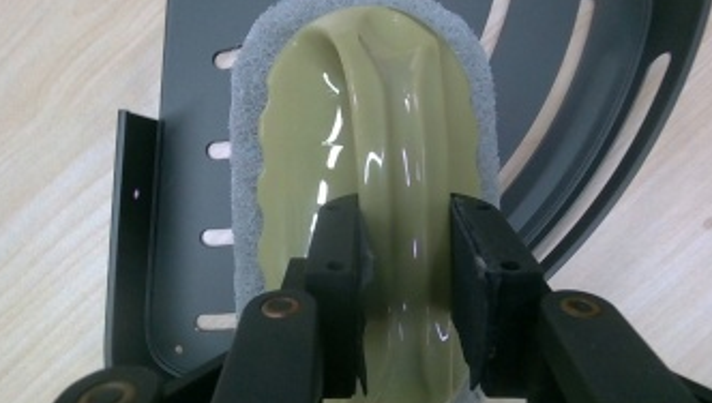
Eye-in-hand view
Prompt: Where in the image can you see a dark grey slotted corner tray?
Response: (592, 65)

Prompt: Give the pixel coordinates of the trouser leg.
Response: no trouser leg in view

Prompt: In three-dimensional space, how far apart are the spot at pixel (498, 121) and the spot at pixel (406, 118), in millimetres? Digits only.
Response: 135

